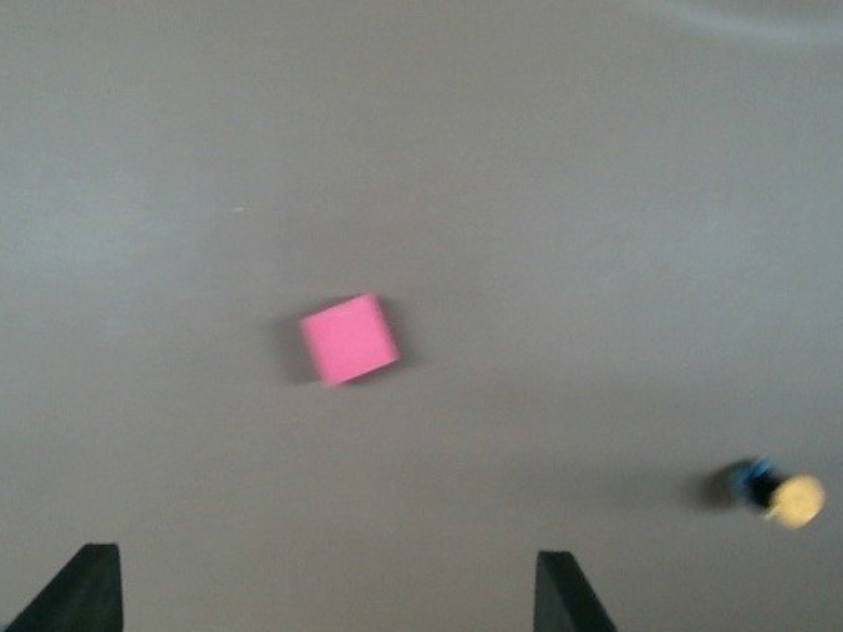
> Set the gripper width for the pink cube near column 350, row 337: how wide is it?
6.5 cm
